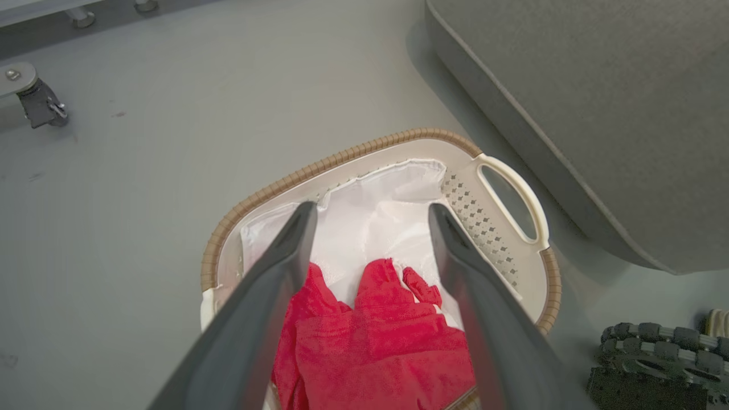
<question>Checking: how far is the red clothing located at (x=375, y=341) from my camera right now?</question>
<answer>0.243 m</answer>
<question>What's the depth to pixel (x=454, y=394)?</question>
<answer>0.214 m</answer>
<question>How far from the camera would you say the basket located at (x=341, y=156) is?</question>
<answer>0.266 m</answer>
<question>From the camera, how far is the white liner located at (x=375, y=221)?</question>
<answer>0.361 m</answer>
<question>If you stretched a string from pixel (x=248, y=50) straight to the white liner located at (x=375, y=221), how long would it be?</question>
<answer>0.380 m</answer>
